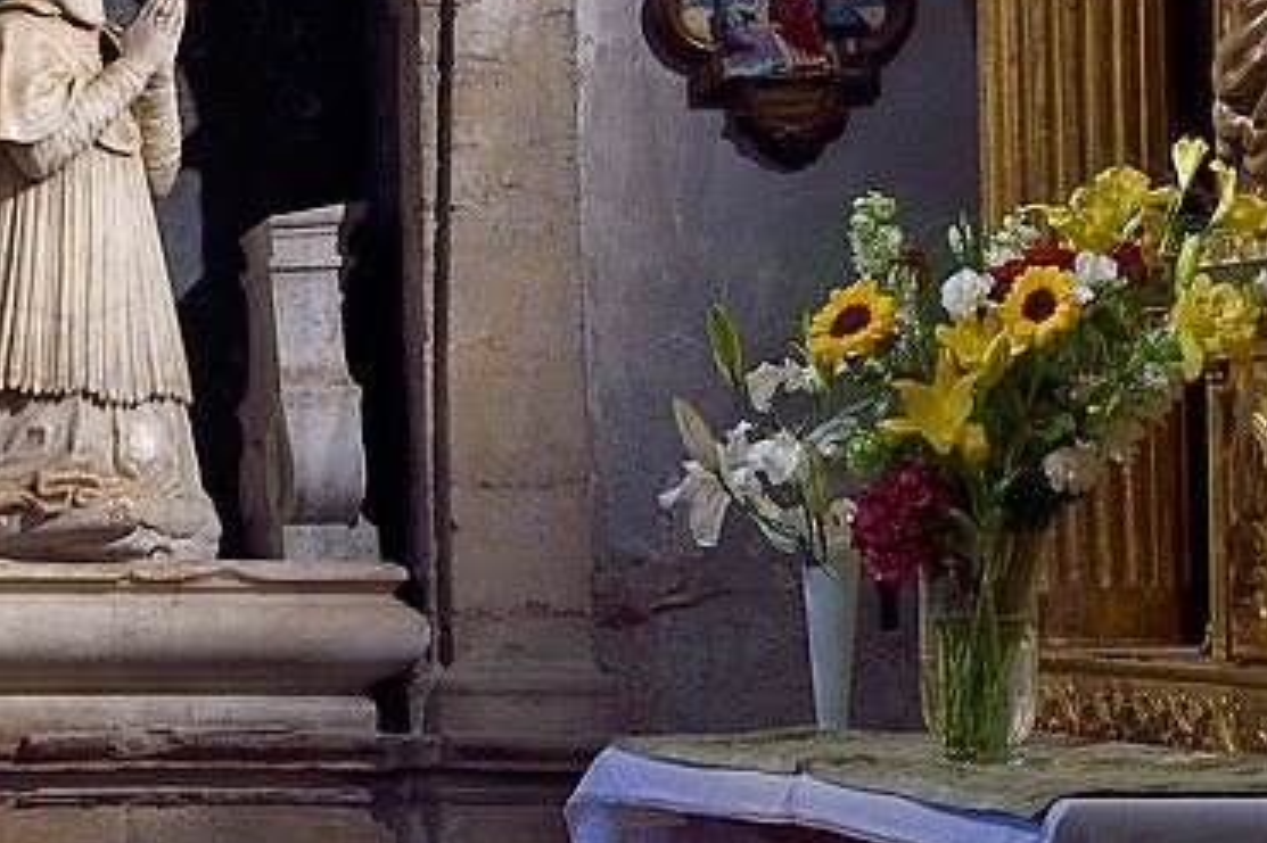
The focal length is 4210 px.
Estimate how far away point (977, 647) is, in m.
5.109
